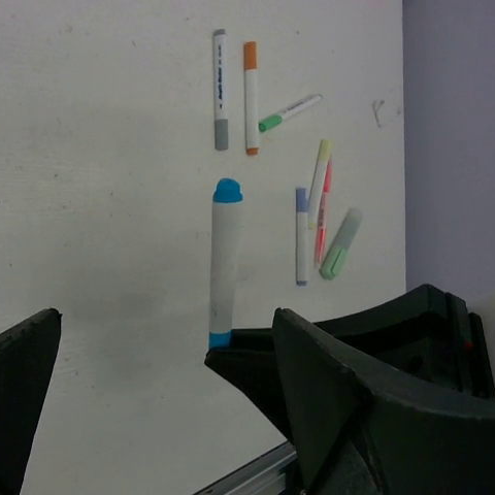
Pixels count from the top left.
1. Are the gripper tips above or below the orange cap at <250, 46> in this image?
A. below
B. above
A.
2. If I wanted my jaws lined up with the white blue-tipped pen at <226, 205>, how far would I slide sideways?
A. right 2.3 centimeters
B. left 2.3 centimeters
A.
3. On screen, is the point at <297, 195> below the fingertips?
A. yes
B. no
B.
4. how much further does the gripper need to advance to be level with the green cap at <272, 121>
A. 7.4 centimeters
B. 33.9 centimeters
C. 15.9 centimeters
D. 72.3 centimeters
B.
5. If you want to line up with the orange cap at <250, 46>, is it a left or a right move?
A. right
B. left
A.
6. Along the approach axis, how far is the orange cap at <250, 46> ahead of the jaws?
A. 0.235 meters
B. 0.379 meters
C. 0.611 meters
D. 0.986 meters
B.
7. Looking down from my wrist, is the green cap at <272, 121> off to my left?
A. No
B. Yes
A.
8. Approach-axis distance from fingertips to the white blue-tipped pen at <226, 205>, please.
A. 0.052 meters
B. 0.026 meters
A.
